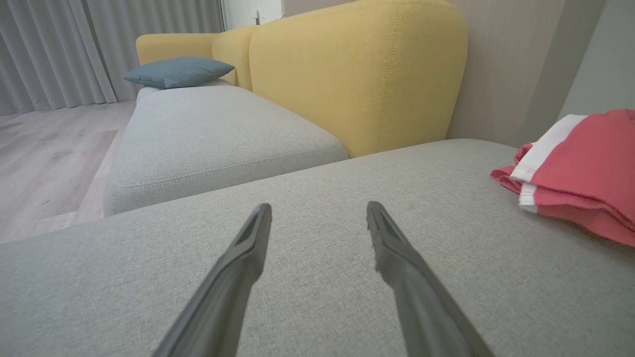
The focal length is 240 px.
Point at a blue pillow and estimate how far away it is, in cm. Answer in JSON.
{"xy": [179, 72], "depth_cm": 133.8}
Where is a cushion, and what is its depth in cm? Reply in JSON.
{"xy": [102, 278], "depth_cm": 20.6}
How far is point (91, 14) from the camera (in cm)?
240.6
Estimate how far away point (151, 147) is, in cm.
53.7
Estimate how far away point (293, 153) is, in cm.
57.6
